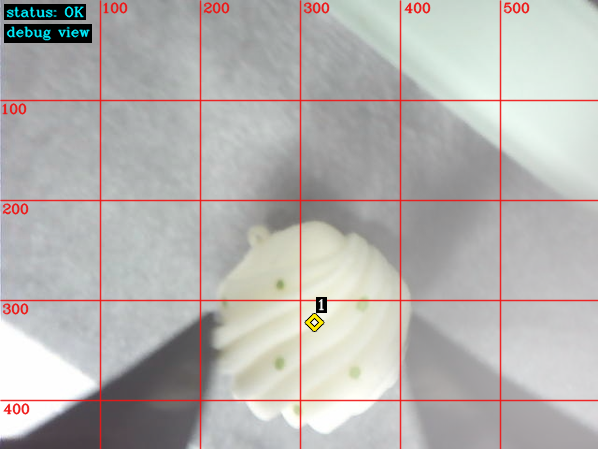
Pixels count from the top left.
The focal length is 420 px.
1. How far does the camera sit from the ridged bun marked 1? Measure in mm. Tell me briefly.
Along the camera's viewing axis, the ridged bun marked 1 is 98 millimetres out.
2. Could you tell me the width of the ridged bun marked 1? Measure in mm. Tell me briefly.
The real-world width of the ridged bun marked 1 is close to 48 millimetres.
